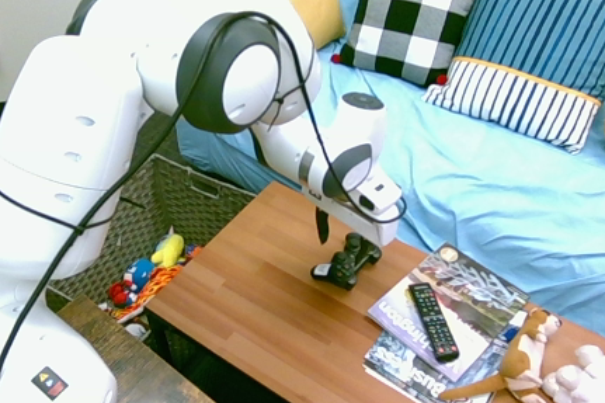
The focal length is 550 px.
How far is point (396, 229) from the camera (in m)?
0.960
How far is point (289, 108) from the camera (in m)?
0.635
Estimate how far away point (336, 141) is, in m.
0.821
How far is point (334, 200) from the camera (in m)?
1.005
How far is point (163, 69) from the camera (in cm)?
46.3
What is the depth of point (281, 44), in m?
0.555
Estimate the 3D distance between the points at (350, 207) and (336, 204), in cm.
3.2
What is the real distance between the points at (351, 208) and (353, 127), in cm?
19.5
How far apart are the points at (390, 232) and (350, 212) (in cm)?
8.3
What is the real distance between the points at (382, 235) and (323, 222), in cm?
15.8
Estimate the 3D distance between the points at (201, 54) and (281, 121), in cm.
23.1
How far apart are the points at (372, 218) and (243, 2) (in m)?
0.510
